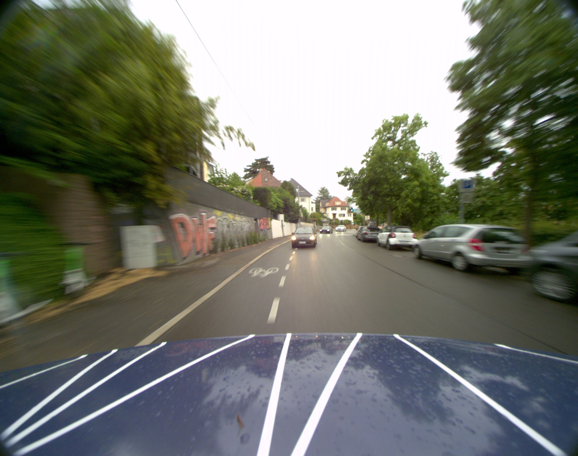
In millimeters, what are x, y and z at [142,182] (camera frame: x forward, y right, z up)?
(6475, -4533, 1406)

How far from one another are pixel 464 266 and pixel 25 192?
12.4 metres

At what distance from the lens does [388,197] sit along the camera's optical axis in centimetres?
2048

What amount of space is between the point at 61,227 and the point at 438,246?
37.3 ft

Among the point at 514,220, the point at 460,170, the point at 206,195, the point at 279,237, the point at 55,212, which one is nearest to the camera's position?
the point at 55,212

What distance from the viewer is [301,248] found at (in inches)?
571

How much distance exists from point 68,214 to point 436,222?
23.3 metres

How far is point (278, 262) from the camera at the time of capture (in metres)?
9.64

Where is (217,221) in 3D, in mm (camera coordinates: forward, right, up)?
(11388, -3909, 329)

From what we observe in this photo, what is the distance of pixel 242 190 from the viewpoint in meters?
19.6

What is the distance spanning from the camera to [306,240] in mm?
14980

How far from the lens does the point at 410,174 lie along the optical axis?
18743 millimetres

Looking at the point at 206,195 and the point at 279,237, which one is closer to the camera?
the point at 206,195

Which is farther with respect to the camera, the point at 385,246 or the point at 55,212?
the point at 385,246

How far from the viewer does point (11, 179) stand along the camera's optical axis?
5.07 meters

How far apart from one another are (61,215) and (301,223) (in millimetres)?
36171

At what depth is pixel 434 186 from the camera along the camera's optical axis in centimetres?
1858

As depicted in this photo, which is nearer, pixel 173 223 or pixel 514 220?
pixel 173 223

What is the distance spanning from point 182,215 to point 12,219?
4.16 metres

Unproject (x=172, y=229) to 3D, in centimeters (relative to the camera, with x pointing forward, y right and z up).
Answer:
(749, -420, -5)

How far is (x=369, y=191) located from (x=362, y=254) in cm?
1266

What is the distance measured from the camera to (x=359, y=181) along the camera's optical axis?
23.4 metres

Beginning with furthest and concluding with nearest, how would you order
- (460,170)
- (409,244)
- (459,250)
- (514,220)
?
(514,220)
(409,244)
(460,170)
(459,250)
